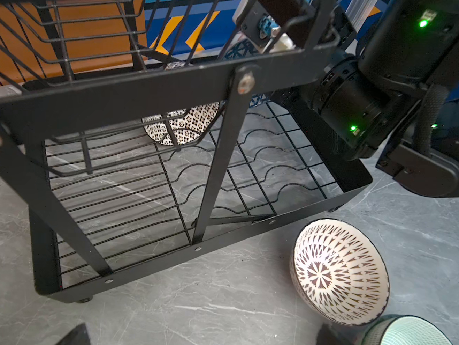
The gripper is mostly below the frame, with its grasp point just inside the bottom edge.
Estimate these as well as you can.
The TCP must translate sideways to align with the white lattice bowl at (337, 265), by 182 mm to the right.
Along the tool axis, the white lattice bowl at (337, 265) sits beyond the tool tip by 183 mm.
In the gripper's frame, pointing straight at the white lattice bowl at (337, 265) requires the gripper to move down.
